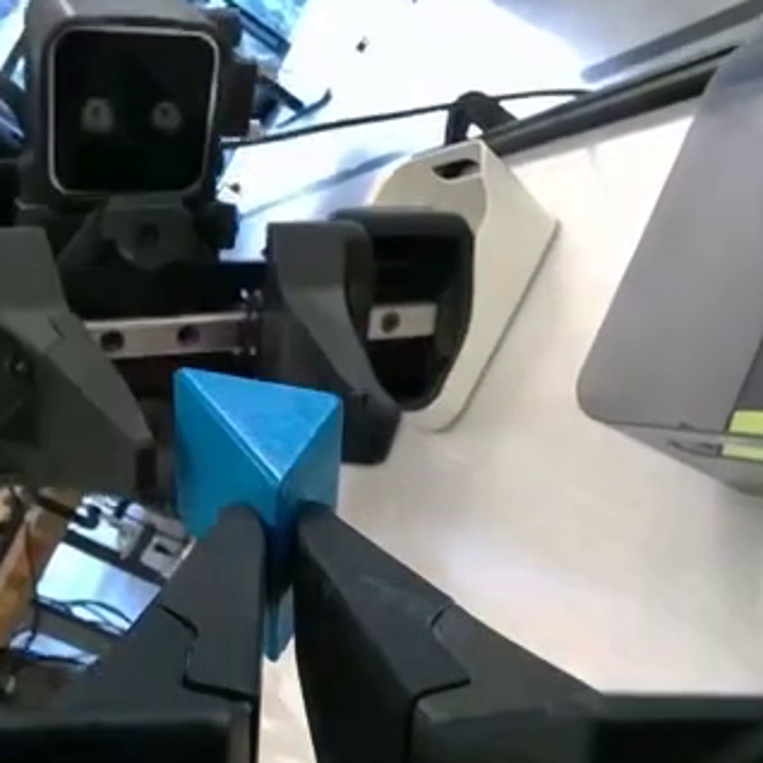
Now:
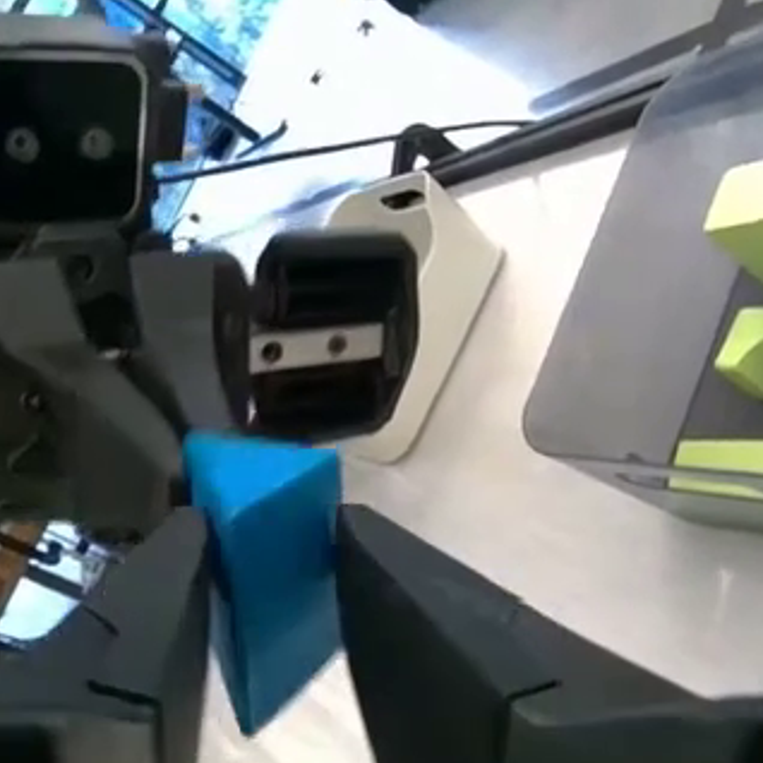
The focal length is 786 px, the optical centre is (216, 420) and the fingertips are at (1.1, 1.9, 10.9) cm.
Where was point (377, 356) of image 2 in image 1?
[429, 334]
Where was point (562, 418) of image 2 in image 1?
[617, 386]
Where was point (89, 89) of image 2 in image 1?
[164, 63]
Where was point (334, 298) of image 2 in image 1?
[390, 276]
